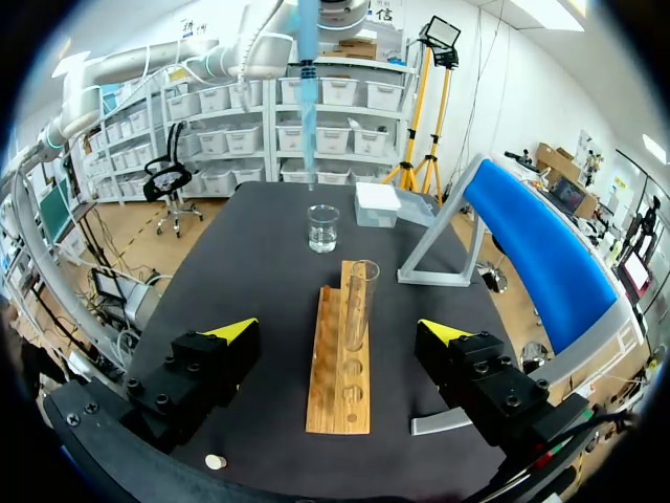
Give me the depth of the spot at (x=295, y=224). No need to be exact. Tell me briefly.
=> The camera is separated from the spot at (x=295, y=224) by 0.5 m.
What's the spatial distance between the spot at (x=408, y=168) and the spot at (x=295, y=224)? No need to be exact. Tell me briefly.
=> The real-world distance between the spot at (x=408, y=168) and the spot at (x=295, y=224) is approximately 1.4 m.
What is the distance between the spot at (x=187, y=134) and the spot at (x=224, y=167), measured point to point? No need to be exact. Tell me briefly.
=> distance from the spot at (x=187, y=134) to the spot at (x=224, y=167) is roughly 0.6 m
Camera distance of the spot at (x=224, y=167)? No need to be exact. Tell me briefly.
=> The distance from the camera to the spot at (x=224, y=167) is 2.0 m.
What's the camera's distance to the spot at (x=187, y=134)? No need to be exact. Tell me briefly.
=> Along the camera's viewing axis, the spot at (x=187, y=134) is 1.6 m out.
